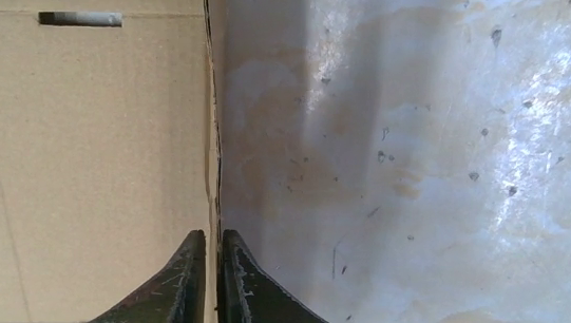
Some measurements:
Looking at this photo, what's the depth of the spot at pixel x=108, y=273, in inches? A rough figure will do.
7 inches
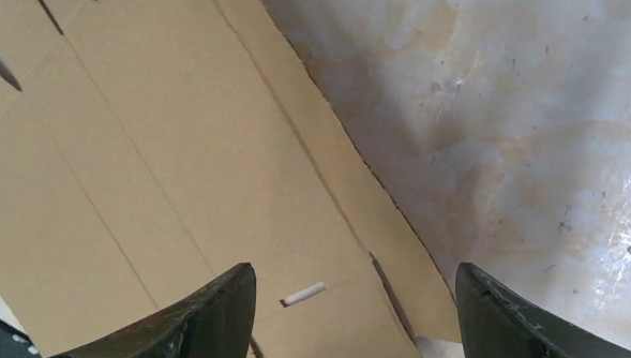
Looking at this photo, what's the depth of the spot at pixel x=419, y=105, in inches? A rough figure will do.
7 inches
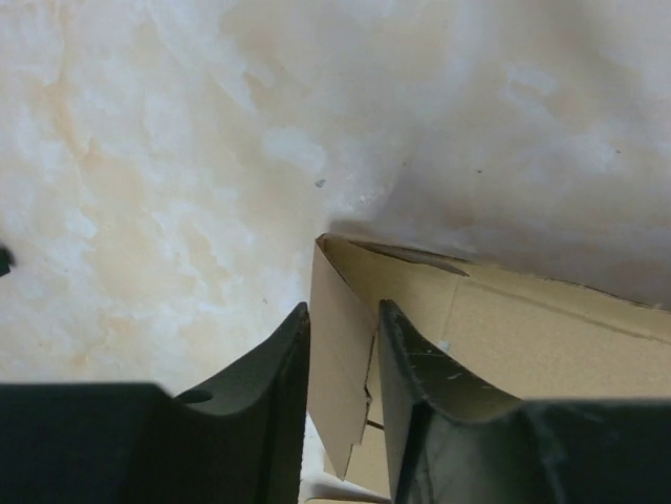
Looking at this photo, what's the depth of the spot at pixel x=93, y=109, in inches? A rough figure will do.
8 inches
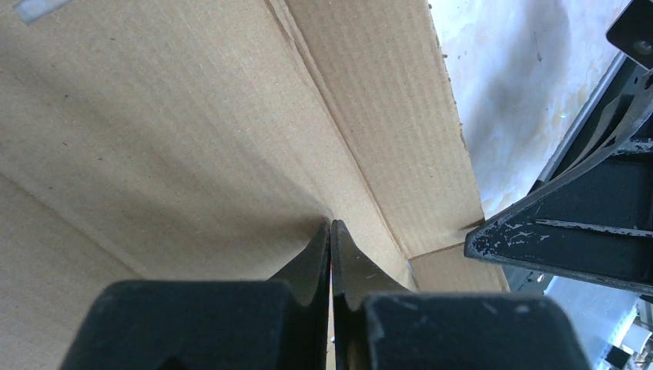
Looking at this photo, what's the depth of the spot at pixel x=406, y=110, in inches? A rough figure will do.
5 inches
